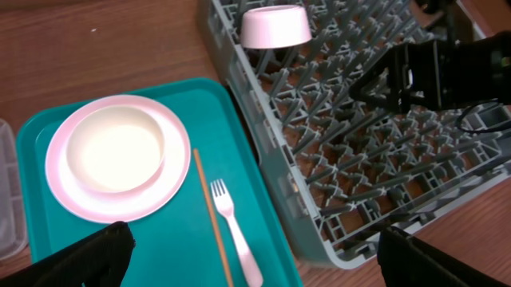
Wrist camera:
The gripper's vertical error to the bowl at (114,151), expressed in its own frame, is 10.0 cm down.
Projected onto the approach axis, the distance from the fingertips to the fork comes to 23.1 cm.
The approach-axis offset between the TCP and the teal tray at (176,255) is 17.6 cm.
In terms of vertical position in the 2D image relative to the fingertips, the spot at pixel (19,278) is further down.
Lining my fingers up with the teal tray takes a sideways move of 10.7 cm to the left.
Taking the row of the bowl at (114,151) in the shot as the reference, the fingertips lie below it.
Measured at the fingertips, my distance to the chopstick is 31.9 cm.
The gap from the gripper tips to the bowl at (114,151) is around 34.4 cm.
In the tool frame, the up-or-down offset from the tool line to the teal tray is 21.6 cm down.
